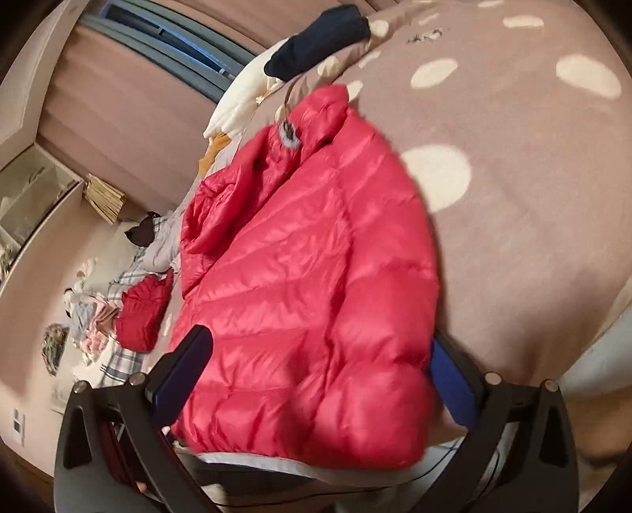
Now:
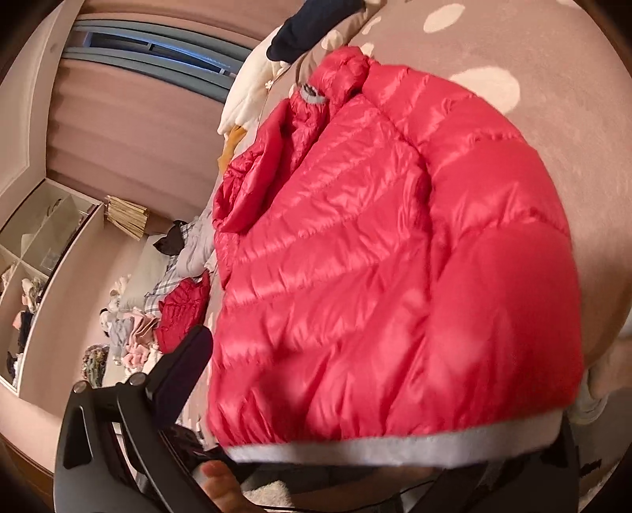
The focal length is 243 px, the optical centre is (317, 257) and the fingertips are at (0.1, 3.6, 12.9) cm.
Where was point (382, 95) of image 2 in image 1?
[344, 157]
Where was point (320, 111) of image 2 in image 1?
[292, 156]
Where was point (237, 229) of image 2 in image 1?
[202, 252]
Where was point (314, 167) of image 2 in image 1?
[272, 217]
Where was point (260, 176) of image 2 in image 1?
[227, 213]
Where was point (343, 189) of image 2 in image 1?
[291, 251]
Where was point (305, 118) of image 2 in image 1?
[277, 159]
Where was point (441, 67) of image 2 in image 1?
[408, 135]
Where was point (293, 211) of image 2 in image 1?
[249, 259]
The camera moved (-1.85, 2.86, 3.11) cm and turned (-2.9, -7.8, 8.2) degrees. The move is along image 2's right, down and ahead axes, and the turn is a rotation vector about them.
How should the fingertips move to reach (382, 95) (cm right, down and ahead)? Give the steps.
In image 1: (344, 157)
Lens distortion: too large to triangulate
Depth by eye ≈ 16.8 cm
Right of the camera ≈ 5.6 cm
Down from the camera ≈ -13.9 cm
Offset = (right, down, depth) - fingertips = (5.6, -13.9, 16.8) - (0.1, 3.6, 12.9) = (5.5, -17.5, 3.9) cm
Between the fingers? no
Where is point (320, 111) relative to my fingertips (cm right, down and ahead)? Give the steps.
In image 1: (292, 156)
Lens distortion: too large to triangulate
Depth by eye ≈ 23.7 cm
Right of the camera ≈ 0.4 cm
Down from the camera ≈ -16.5 cm
Offset = (right, down, depth) - fingertips = (0.4, -16.5, 23.7) - (0.1, 3.6, 12.9) = (0.3, -20.1, 10.8) cm
Between the fingers? no
